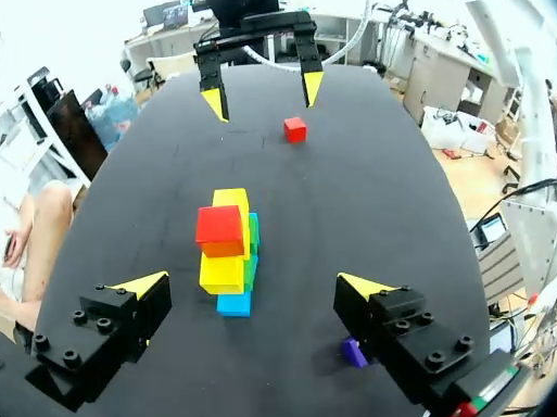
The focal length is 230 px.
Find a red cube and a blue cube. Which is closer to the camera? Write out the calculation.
Red cube: at (220, 228), depth ≈ 15.9 cm
Blue cube: at (230, 304), depth ≈ 20.4 cm
Depths: 15.9 < 20.4
Closer to the camera: red cube
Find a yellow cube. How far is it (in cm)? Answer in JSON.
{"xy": [223, 272], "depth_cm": 16.6}
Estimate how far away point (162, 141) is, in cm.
43.9
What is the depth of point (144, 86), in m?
2.495
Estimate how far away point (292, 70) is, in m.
0.345
